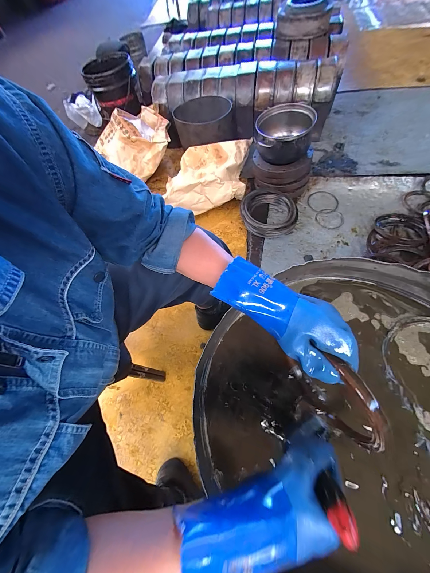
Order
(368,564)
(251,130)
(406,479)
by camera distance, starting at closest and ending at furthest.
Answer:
(368,564) < (406,479) < (251,130)

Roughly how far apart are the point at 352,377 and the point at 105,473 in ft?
1.276

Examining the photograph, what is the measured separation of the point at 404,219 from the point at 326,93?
2.283ft

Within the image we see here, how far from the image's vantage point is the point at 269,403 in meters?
0.423

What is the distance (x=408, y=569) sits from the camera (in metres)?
0.309

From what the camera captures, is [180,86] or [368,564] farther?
[180,86]

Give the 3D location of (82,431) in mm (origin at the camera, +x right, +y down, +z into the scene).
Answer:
(-133, 146, 220)

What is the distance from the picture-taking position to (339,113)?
4.196ft

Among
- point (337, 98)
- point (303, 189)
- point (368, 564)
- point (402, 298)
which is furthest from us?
point (337, 98)

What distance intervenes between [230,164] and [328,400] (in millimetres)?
917

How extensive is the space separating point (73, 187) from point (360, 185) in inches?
44.06

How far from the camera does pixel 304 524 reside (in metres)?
0.221

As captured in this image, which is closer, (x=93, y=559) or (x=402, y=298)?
(x=93, y=559)

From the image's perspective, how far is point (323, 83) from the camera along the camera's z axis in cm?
101.0

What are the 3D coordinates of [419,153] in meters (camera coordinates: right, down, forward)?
(1.001, -0.651, 1.076)

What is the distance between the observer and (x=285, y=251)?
2.866 feet

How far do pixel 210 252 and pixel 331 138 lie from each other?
124.5 centimetres

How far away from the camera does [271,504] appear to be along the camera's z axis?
0.223 meters

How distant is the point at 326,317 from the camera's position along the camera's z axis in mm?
280

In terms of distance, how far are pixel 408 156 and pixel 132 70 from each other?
5.340 feet

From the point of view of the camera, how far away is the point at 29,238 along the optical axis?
20.2 cm

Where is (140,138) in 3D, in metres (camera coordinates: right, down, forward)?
(-0.363, -0.722, 1.071)

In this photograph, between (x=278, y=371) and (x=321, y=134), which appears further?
(x=321, y=134)
